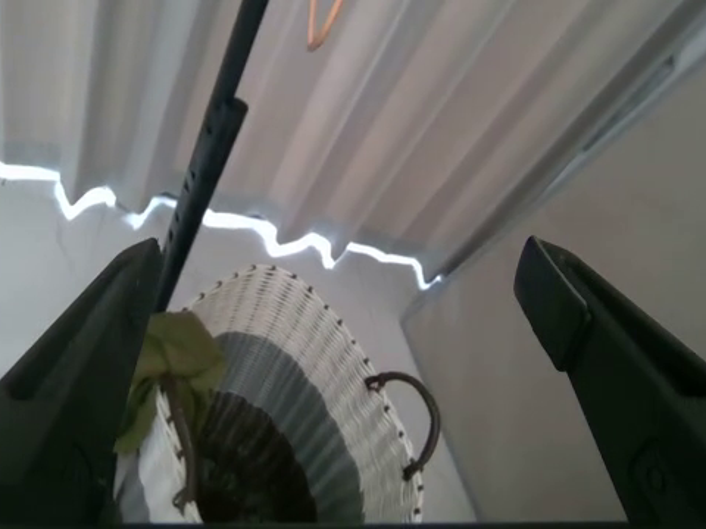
1. Find the depth of pixel [419, 30]. Use m. Digits only.
1.090
2. Compare the depth of pixel [202, 38] and pixel [243, 246]; which is closer to the camera?
pixel [202, 38]
3. I'd like the distance from the camera to pixel [68, 130]. Use m. Digits only.
1.068
4. what depth is pixel [341, 260] at
Use m. Digits only.
1.576
5. Estimate the real-world distance between pixel [461, 484] and pixel [202, 38]. Use m. Digits only.
1.237
6. What's the camera's distance to pixel [249, 81], in m? Digits only.
1.110
7. the depth at pixel [461, 484], in m? Digits only.
1.245
